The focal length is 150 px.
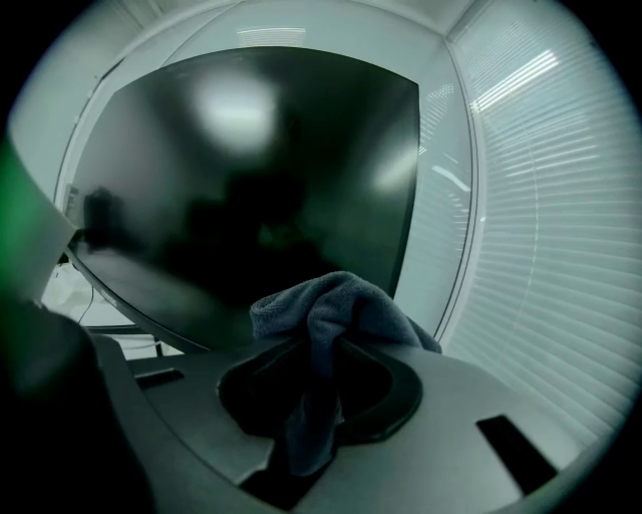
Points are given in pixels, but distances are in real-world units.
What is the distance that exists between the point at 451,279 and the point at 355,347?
0.41 meters

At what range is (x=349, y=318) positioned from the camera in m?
0.09

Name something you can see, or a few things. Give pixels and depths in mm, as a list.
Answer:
- bunched cloth (335, 300): 90 mm

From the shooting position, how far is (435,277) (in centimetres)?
32.4

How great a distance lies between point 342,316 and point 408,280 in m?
0.30

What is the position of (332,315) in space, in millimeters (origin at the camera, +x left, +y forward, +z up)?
(-6, 89, -37)

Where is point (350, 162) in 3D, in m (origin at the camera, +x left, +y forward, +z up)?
(-0.023, 0.107, 0.074)

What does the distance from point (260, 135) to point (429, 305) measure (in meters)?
0.46

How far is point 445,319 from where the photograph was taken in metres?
0.33

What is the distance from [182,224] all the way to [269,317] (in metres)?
0.11

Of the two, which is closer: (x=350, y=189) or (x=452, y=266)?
(x=350, y=189)

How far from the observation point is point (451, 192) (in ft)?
0.99

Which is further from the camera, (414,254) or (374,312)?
(414,254)

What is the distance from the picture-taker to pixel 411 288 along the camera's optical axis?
1.057 ft

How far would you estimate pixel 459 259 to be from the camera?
32.3 centimetres

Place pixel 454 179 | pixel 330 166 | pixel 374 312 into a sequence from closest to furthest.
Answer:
pixel 374 312 < pixel 330 166 < pixel 454 179

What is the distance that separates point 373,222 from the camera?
112 millimetres

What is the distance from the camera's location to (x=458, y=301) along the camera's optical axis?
0.31m
